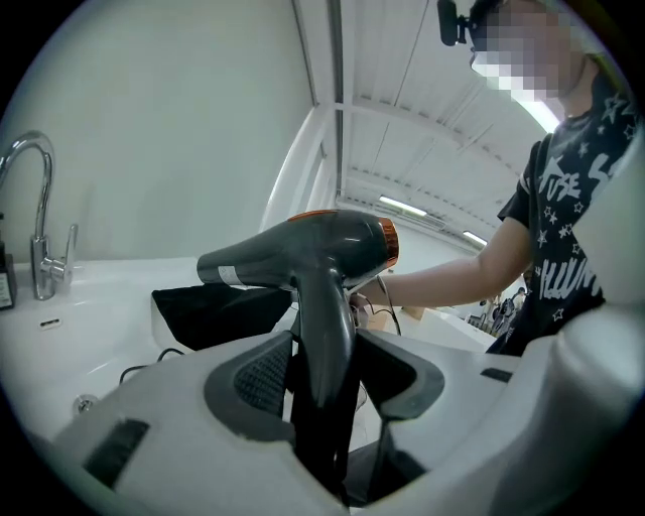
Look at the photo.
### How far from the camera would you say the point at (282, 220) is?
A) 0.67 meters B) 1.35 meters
B) 1.35 meters

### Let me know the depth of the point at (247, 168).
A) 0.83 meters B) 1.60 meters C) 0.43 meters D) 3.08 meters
A) 0.83 meters

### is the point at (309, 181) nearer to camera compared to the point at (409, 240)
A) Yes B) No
A) Yes

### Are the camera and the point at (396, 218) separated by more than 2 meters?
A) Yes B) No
A) Yes

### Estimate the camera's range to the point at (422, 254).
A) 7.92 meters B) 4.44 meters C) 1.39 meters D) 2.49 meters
B) 4.44 meters

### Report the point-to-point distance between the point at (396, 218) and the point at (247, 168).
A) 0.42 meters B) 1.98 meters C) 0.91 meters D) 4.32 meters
D) 4.32 meters

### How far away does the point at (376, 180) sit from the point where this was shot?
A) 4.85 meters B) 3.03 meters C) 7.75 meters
B) 3.03 meters

